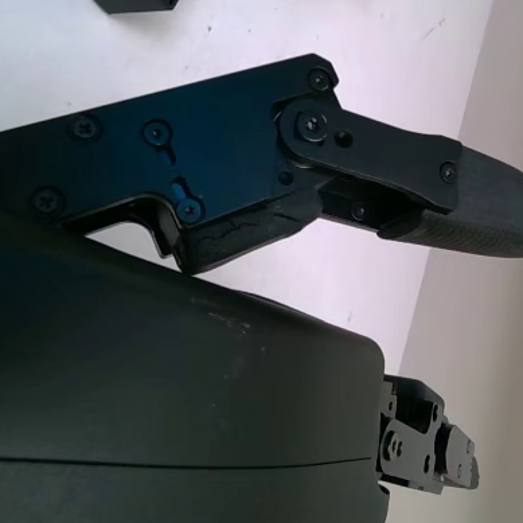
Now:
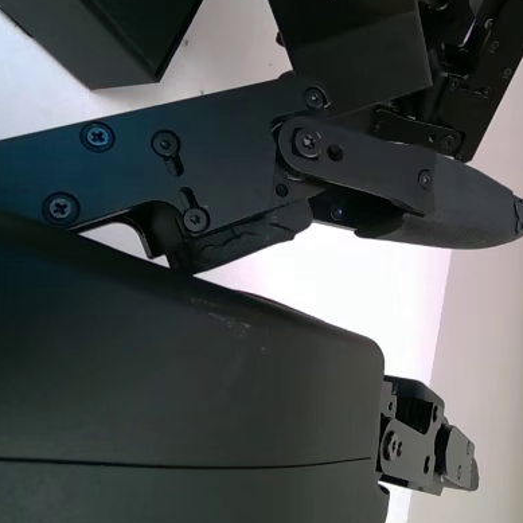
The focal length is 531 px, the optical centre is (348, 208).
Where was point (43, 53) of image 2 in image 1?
out of view
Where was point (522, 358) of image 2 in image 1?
[499, 319]
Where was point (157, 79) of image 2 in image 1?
[171, 7]
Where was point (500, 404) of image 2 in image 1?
[475, 360]
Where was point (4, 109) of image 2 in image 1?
[29, 24]
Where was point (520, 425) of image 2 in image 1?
[492, 381]
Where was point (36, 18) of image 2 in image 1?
out of view
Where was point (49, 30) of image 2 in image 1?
out of view
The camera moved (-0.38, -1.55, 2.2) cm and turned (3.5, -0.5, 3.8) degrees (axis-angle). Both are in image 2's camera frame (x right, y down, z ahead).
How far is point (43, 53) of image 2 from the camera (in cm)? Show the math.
In image 1: out of view, so can't triangulate
Depth: about 20.0 cm
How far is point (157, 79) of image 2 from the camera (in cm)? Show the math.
In image 1: (171, 7)
Lens distortion: small
Without the rotation = (171, 7) rotated by (-3.5, 0.5, -3.8) degrees = (168, 55)
Parallax in y = 55 - 79 = -24 px
Pixels from centre = 55 - 208 = -153 px
Depth = (focal length * move down - pixels from centre * move ahead) / parallax = (531 * (-1.55) - (-153) * 2.2) / (-24) = (-823.05 - (-336.6)) / (-24) = -486.45 / (-24) = 20.3 cm
